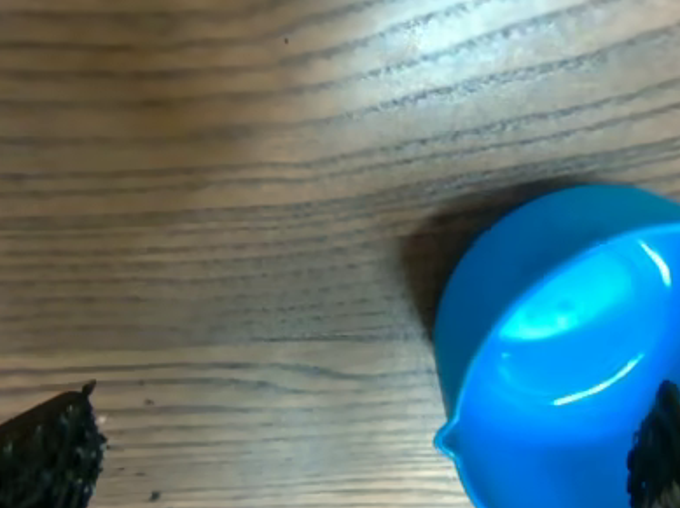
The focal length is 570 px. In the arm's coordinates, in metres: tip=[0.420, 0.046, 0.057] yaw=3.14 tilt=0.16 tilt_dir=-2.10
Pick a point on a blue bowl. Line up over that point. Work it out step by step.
Blue bowl: at (617, 292)
Spot straight below the gripper: (355, 274)
Error right in the image ≈ 0.074 m
Error up in the image ≈ -0.006 m
Image right, in the arm's axes = (cos(yaw), sin(yaw)) = (cos(3.14), sin(3.14)) = (-1.000, 0.002)
Image up, in the arm's axes = (-sin(yaw), cos(yaw)) = (-0.002, -1.000)
Move = error right × image right + error up × image up = 0.074 × (-1.000, 0.002) + (-0.006) × (-0.002, -1.000) = (-0.074, 0.006) m
Goal = tip + move = (0.420, 0.046) + (-0.074, 0.006) = (0.346, 0.052) m
Distance to move = √((-0.074)² + 0.006²) = 0.074 m
Lined up already (within 0.02 m)? 0.074 ≥ 0.02, so no
